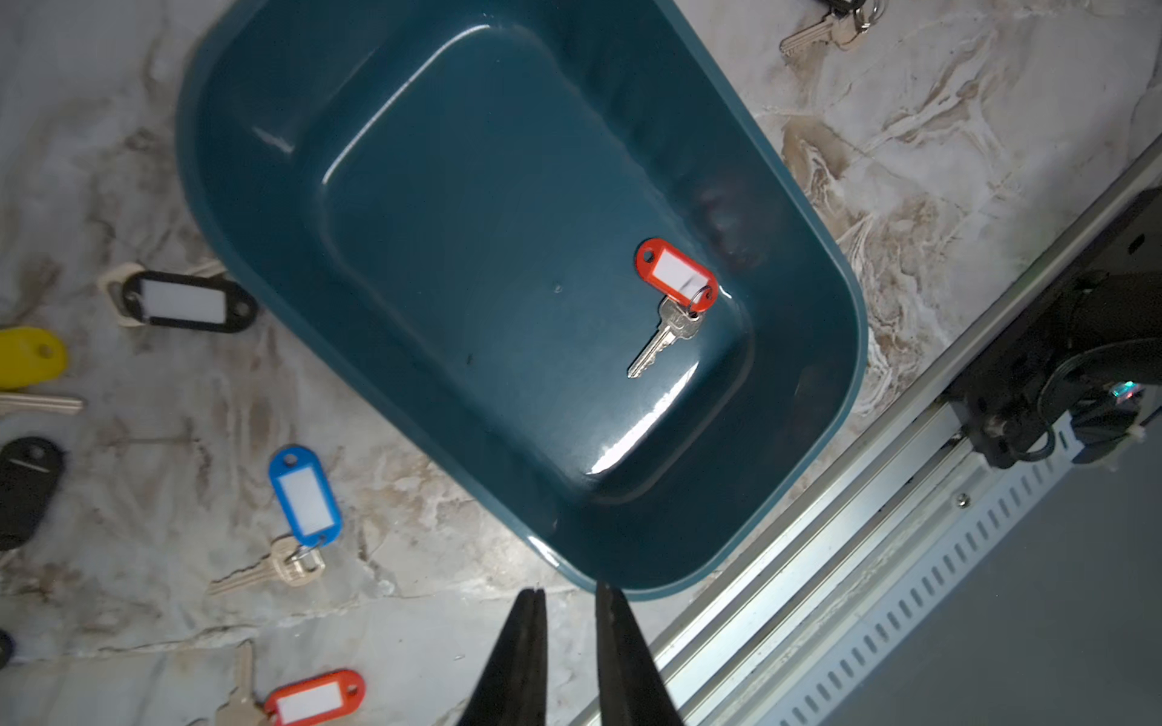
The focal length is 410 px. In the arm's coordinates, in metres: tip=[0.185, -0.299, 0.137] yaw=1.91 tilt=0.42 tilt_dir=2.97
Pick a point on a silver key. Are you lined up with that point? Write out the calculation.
Silver key: pixel (679, 323)
Where the gripper would land: (526, 457)
Offset right in the image: about 0.083 m
Offset up in the image: about 0.064 m
Image right, in the arm's axes = (cos(yaw), sin(yaw)) = (cos(1.91), sin(1.91)) = (-0.333, 0.943)
Image up, in the arm's axes = (-sin(yaw), cos(yaw)) = (-0.943, -0.333)
Move = offset right * image right + offset up * image up = 0.083 * (-0.333, 0.943) + 0.064 * (-0.943, -0.333) = (-0.088, 0.057) m
Target = tip + move = (0.185, -0.299) + (-0.088, 0.057) = (0.097, -0.242) m
Distance to move = sqrt((-0.088)^2 + 0.057^2) = 0.105 m
Lined up (within 0.02 m)? 0.105 >= 0.02, so no
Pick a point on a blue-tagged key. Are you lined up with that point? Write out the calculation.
Blue-tagged key: pixel (296, 470)
Where the gripper would land: (526, 457)
Offset right in the image: about -0.108 m
Offset up in the image: about 0.000 m
Image right, in the arm's axes = (cos(yaw), sin(yaw)) = (cos(1.91), sin(1.91)) = (-0.333, 0.943)
Image up, in the arm's axes = (-sin(yaw), cos(yaw)) = (-0.943, -0.333)
Move = offset right * image right + offset up * image up = -0.108 * (-0.333, 0.943) + 0.000 * (-0.943, -0.333) = (0.036, -0.102) m
Target = tip + move = (0.185, -0.299) + (0.036, -0.102) = (0.221, -0.401) m
Distance to move = sqrt(0.036^2 + (-0.102)^2) = 0.108 m
Lined up (within 0.02 m)? 0.108 >= 0.02, so no
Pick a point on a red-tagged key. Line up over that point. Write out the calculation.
Red-tagged key: pixel (684, 281)
Where the gripper would land: (526, 457)
Offset right in the image: about 0.084 m
Offset up in the image: about 0.084 m
Image right, in the arm's axes = (cos(yaw), sin(yaw)) = (cos(1.91), sin(1.91)) = (-0.333, 0.943)
Image up, in the arm's axes = (-sin(yaw), cos(yaw)) = (-0.943, -0.333)
Move = offset right * image right + offset up * image up = 0.084 * (-0.333, 0.943) + 0.084 * (-0.943, -0.333) = (-0.107, 0.051) m
Target = tip + move = (0.185, -0.299) + (-0.107, 0.051) = (0.078, -0.248) m
Distance to move = sqrt((-0.107)^2 + 0.051^2) = 0.119 m
Lined up already (within 0.02 m)? 0.119 >= 0.02, so no
